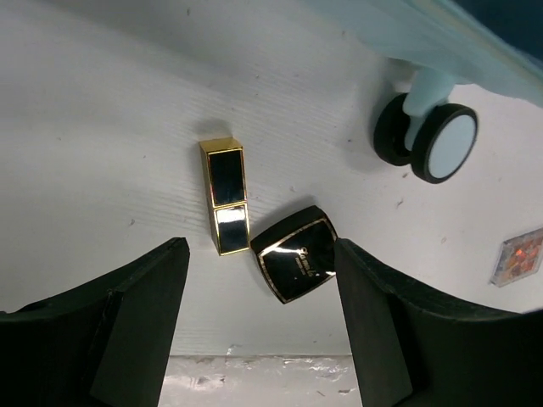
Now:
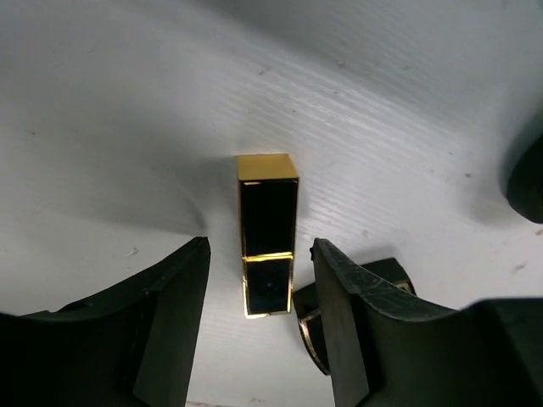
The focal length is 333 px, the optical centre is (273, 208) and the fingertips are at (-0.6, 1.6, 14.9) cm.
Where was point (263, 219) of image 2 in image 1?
[224, 177]
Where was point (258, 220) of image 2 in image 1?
[220, 178]
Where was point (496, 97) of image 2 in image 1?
[353, 88]
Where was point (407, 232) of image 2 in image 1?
[320, 185]
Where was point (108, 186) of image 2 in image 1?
[110, 173]
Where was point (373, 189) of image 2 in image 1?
[291, 155]
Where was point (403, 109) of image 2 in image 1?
[300, 101]
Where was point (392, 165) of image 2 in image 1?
[300, 138]
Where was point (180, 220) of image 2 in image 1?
[166, 191]
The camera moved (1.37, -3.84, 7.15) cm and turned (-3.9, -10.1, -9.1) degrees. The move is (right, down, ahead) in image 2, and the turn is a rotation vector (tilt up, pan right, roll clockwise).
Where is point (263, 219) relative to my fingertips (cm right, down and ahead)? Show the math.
Same point in image 1: (224, 177)
Lens distortion: small
Corrected for the turn = (224, 177) rotated by (3.9, 10.1, 9.1) degrees = (290, 152)
Shift in y = 152 - 219 = -67 px
Pixels from centre = 152 - 208 = -56 px
Depth = (focal length × move down - pixels from centre × move ahead) / shift = (333 × (-3.84) - (-56) × 7.15) / (-67) = (-1278.72 - (-400.4)) / (-67) = -878.32 / (-67) = 13.1 cm
Right of the camera = (x - centre x) × depth / focal length = (263 - 273) × 13.1 / 333 = -0.4 cm
Down from the camera = (y - centre y) × depth / focal length = (219 - 208) × 13.1 / 333 = 0.4 cm
From the fingertips = (right, down, depth) - fingertips = (-0.4, 0.4, 13.1) - (-0.6, 1.6, 14.9) = (0.2, -1.2, -1.8) cm
Between the fingers? no
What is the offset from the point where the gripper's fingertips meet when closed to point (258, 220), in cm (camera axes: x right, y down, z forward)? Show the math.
Same point in image 1: (220, 178)
Lens distortion: small
Corrected for the turn = (220, 178) rotated by (3.9, 10.1, 9.1) degrees = (286, 152)
Shift in y = 152 - 220 = -68 px
Pixels from centre = 152 - 208 = -56 px
Depth = (focal length × move down - pixels from centre × move ahead) / shift = (333 × (-3.84) - (-56) × 7.15) / (-68) = (-1278.72 - (-400.4)) / (-68) = -878.32 / (-68) = 12.9 cm
Right of the camera = (x - centre x) × depth / focal length = (258 - 273) × 12.9 / 333 = -0.6 cm
Down from the camera = (y - centre y) × depth / focal length = (220 - 208) × 12.9 / 333 = 0.5 cm
From the fingertips = (right, down, depth) - fingertips = (-0.6, 0.5, 12.9) - (-0.6, 1.6, 14.9) = (0.0, -1.1, -2.0) cm
Between the fingers? no
